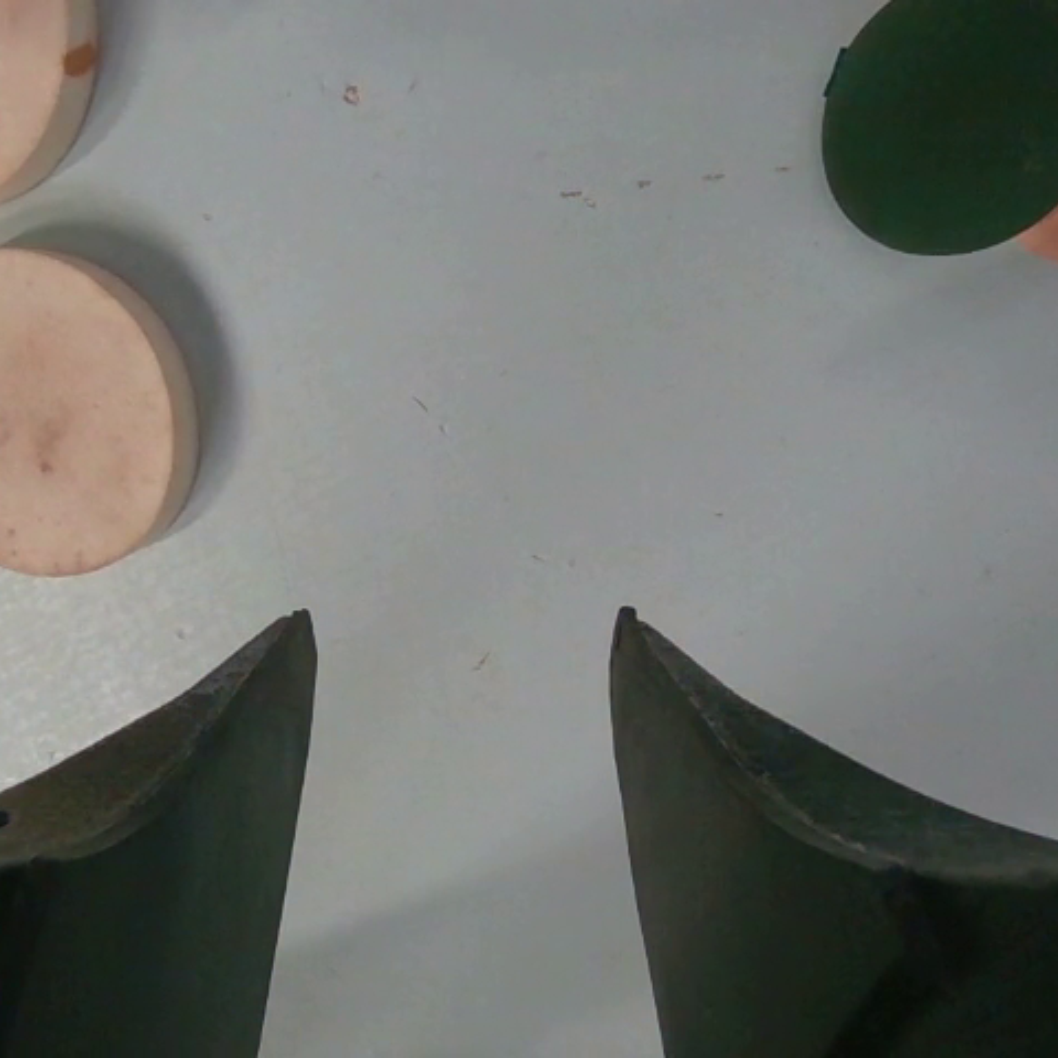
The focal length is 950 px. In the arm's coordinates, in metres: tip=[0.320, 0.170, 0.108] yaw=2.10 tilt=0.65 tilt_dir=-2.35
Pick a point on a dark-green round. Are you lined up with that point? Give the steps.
Dark-green round: pixel (970, 82)
Where the gripper would land if it went straight down: (535, 499)
Error right in the image ~ 0.084 m
Error up in the image ~ 0.090 m
Image right, in the arm's axes = (cos(yaw), sin(yaw)) = (cos(2.10), sin(2.10)) = (-0.505, 0.863)
Image up, in the arm's axes = (-sin(yaw), cos(yaw)) = (-0.863, -0.505)
Move = error right * image right + error up * image up = 0.084 * (-0.505, 0.863) + 0.090 * (-0.863, -0.505) = (-0.120, 0.027) m
Target = tip + move = (0.320, 0.170) + (-0.120, 0.027) = (0.200, 0.197) m
Length of the move = sqrt((-0.120)**2 + 0.027**2) = 0.123 m
Lined up (within 0.02 m)? 0.123 >= 0.02, so no
